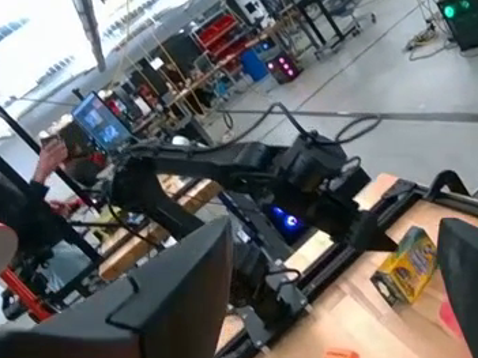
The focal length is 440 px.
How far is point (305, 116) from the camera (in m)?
4.89
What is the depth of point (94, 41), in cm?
465.0
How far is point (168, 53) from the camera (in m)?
5.00
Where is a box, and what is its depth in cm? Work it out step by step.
Location: (402, 277)
Endpoints: (385, 299), (431, 241)
Size in the image = sqrt((431 - 385)^2 + (299 - 241)^2) = 74 px
True size: about 11.9 cm
Distance from the camera = focal length * true size / size in the image = 440 * 11.9 / 74 = 70.8 cm
